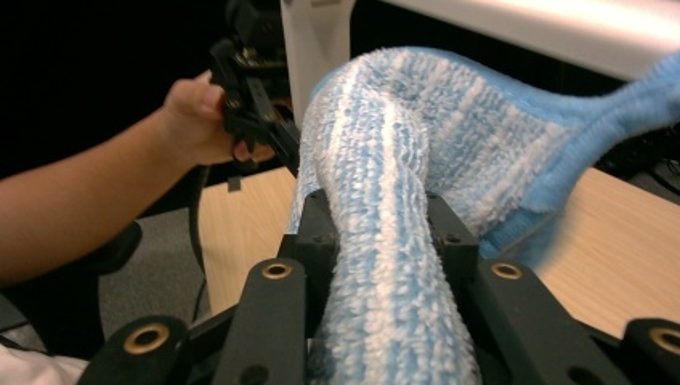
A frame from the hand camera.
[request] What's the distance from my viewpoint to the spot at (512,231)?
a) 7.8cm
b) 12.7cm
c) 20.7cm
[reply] b)
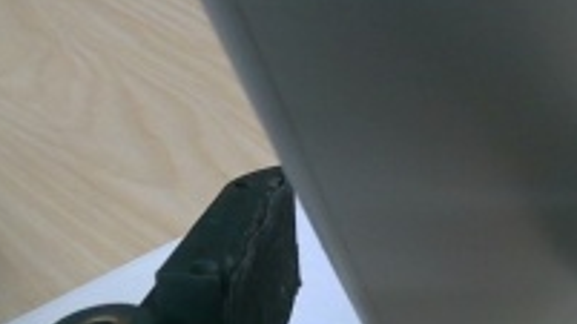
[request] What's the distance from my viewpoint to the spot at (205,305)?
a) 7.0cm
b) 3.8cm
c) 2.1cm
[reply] a)
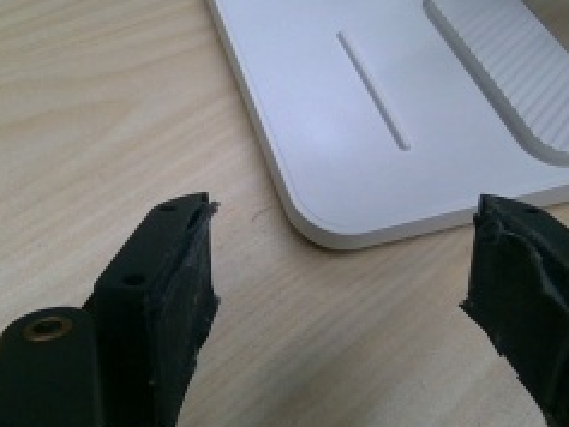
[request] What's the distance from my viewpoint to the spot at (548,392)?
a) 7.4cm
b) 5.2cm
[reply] a)
